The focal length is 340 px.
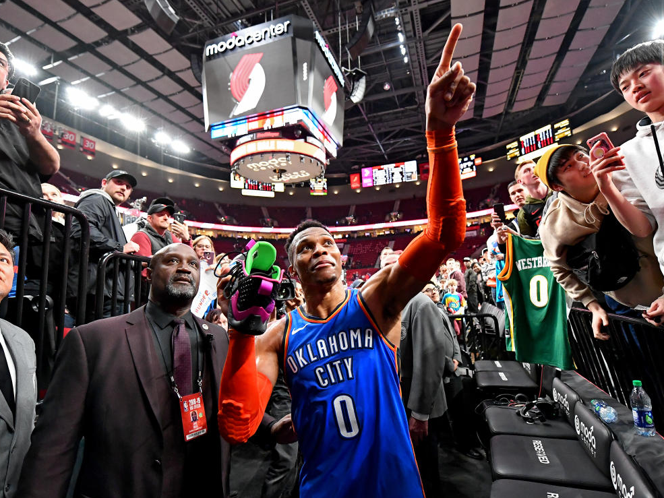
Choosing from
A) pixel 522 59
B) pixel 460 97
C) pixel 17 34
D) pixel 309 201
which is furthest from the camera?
pixel 309 201

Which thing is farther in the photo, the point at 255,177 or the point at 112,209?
the point at 255,177

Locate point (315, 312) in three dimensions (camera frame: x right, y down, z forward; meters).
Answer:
(-0.09, 0.35, 1.92)

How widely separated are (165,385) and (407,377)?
7.70 ft

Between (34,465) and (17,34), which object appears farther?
(17,34)

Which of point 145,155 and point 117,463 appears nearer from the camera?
point 117,463

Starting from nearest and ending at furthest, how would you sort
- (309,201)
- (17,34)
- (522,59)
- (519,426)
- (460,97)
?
(460,97) → (519,426) → (17,34) → (522,59) → (309,201)

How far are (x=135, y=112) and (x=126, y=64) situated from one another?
13.3 ft

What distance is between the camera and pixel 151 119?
14.2 metres

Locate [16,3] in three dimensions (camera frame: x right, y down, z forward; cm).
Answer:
(-700, -544, 762)

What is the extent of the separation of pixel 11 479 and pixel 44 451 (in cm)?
31

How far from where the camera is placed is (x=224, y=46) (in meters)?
7.40

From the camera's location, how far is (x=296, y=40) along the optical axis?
6852 mm

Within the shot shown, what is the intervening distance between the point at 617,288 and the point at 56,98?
18.6 m

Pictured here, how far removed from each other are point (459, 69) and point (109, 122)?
65.4 feet

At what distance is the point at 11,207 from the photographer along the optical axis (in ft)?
7.37

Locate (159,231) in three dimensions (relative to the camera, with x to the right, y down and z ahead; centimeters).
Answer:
(-216, -22, 431)

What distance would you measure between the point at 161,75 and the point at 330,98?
6.14 m

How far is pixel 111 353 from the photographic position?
5.91 feet

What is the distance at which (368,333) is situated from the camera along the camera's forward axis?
1.77 m

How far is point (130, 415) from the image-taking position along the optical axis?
1.72 m

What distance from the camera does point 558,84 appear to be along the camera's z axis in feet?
41.6

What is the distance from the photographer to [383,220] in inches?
1221
